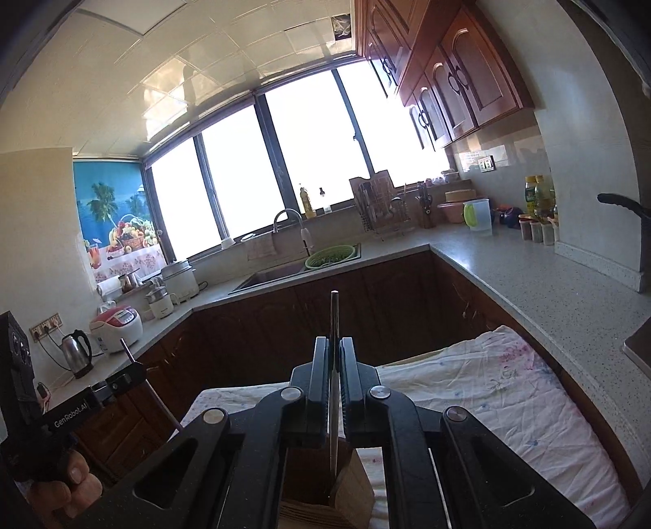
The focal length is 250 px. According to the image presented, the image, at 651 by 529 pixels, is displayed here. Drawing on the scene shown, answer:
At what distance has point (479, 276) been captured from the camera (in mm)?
630

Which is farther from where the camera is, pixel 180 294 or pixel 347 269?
pixel 180 294

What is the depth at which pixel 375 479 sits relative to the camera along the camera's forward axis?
26.1 cm

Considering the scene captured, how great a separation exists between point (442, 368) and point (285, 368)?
1227 mm

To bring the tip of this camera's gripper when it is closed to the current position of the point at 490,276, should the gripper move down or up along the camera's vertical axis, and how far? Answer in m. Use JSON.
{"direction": "up", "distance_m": 0.046}

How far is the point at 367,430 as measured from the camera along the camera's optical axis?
0.065 metres

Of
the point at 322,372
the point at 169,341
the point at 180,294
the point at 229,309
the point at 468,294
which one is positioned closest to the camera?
the point at 322,372

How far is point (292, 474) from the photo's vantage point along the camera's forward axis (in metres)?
0.196

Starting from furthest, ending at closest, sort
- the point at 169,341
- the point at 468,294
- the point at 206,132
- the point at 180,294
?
the point at 206,132 > the point at 180,294 > the point at 169,341 > the point at 468,294

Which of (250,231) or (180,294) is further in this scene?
(250,231)

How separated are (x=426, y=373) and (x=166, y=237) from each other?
252.7 centimetres

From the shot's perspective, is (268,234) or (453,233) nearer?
(453,233)

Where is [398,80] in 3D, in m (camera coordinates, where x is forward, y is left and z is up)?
(1.041, -0.380, 1.117)

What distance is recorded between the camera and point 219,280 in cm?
197.6

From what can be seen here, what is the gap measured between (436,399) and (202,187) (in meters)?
2.315

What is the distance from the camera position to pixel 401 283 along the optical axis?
1.236 metres

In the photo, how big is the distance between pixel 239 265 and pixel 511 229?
73.30 inches

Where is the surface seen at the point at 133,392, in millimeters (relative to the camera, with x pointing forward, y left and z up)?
(823, 936, -535)

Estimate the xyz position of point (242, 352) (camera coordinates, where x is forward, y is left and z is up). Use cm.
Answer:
(148.1, 56.3, -46.4)

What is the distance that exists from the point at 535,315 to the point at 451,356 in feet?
0.657

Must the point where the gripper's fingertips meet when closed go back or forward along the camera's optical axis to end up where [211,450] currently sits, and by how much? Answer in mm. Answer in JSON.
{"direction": "back", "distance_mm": 81}

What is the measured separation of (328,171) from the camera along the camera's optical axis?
1818 mm

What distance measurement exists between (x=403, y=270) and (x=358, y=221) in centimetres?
62.7

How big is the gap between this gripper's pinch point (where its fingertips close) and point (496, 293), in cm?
56.4

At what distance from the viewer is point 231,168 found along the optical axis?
1896 millimetres

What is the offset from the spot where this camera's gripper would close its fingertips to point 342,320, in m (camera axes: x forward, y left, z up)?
(1.208, -0.061, -0.185)

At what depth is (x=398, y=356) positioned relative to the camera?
4.493 feet
